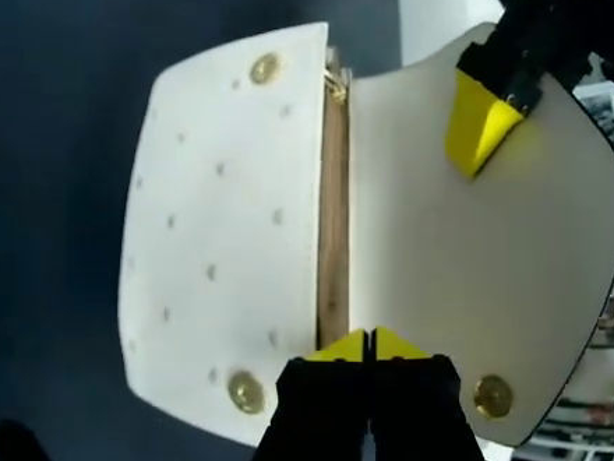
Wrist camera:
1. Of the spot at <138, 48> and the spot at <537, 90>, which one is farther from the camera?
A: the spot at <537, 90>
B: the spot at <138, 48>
B
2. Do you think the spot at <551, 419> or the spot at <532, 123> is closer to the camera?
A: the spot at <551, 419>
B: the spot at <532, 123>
B
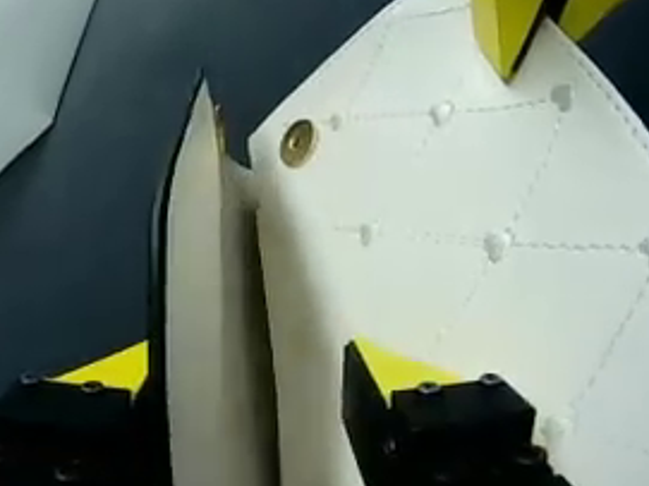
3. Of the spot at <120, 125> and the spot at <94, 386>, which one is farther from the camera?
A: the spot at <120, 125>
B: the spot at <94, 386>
A
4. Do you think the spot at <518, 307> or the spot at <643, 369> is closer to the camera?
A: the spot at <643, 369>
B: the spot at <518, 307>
A
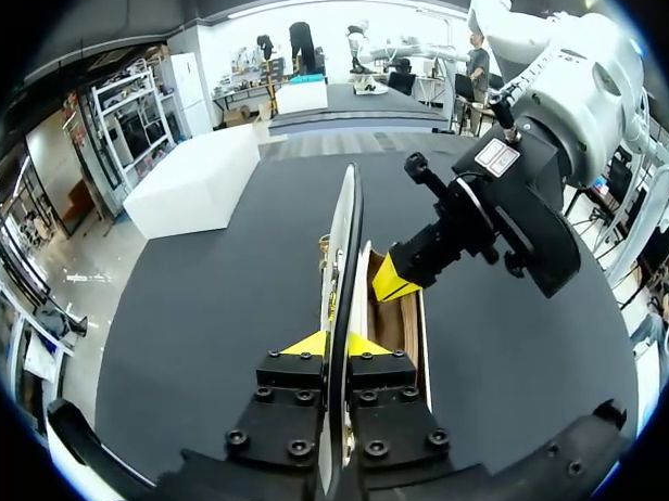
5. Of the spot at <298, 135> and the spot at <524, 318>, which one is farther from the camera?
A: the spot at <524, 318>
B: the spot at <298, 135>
B
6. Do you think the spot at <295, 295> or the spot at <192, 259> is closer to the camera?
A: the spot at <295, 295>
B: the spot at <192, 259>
A
